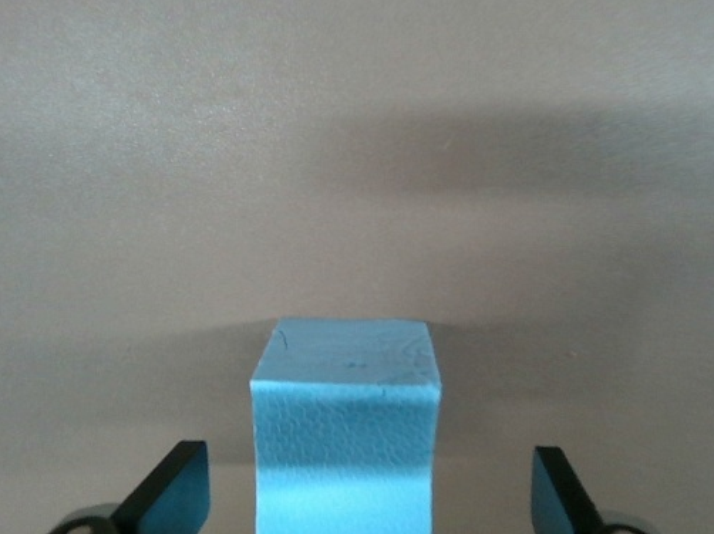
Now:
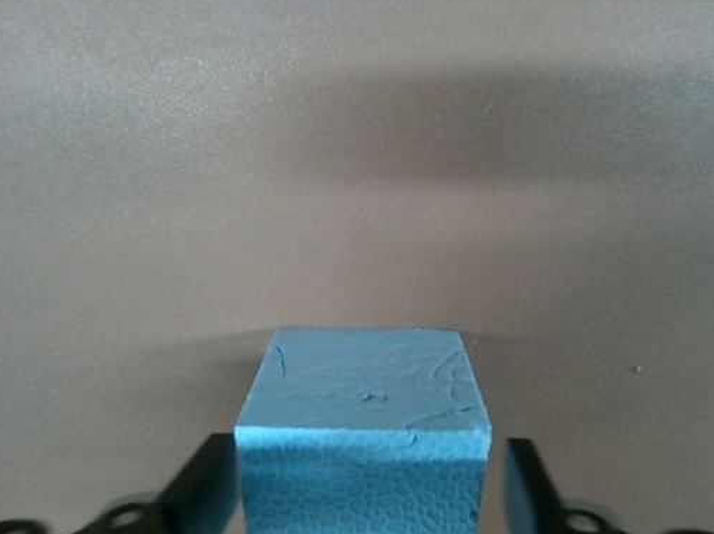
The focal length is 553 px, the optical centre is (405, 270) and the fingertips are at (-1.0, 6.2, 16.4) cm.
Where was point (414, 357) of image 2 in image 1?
[388, 339]
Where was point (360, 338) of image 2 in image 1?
[346, 325]
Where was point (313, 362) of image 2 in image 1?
[309, 342]
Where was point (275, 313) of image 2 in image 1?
[278, 306]
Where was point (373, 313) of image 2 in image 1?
[357, 306]
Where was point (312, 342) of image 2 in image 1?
[308, 328]
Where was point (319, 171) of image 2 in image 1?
[317, 192]
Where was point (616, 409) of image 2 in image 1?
[554, 387]
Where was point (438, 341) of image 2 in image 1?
[408, 328]
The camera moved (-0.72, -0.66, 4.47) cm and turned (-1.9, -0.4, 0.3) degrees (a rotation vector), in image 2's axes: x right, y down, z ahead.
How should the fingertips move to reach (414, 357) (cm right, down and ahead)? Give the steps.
Match in image 1: (388, 339)
Lens distortion: small
Without the rotation = (388, 339) rotated by (1.9, 0.4, -0.3) degrees = (392, 321)
Parallax in y = 321 - 357 = -36 px
Pixels from centre = 321 - 270 = 51 px
Depth = (focal length * move down - pixels from centre * move ahead) / parallax = (553 * (-0.66) - 51 * 4.47) / (-36) = (-364.98 - 227.97) / (-36) = -592.95 / (-36) = 16.5 cm
Right of the camera = (x - centre x) * depth / focal length = (414 - 405) * 16.5 / 553 = 0.3 cm
Down from the camera = (y - centre y) * depth / focal length = (357 - 270) * 16.5 / 553 = 2.6 cm
Offset = (right, down, depth) - fingertips = (0.3, 2.6, 16.5) - (-1.0, 6.2, 16.4) = (1.3, -3.6, 0.1) cm
Between the fingers? no
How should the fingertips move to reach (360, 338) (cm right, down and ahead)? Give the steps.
Match in image 1: (346, 325)
Lens distortion: small
Without the rotation = (346, 325) rotated by (1.9, 0.4, -0.3) degrees = (350, 307)
Parallax in y = 307 - 338 = -31 px
Pixels from centre = 307 - 270 = 37 px
Depth = (focal length * move down - pixels from centre * move ahead) / parallax = (553 * (-0.66) - 37 * 4.47) / (-31) = (-364.98 - 165.39) / (-31) = -530.37 / (-31) = 17.1 cm
Right of the camera = (x - centre x) * depth / focal length = (360 - 405) * 17.1 / 553 = -1.4 cm
Down from the camera = (y - centre y) * depth / focal length = (338 - 270) * 17.1 / 553 = 2.1 cm
Offset = (right, down, depth) - fingertips = (-1.4, 2.1, 17.1) - (-1.0, 6.2, 16.4) = (-0.4, -4.1, 0.7) cm
Between the fingers? no
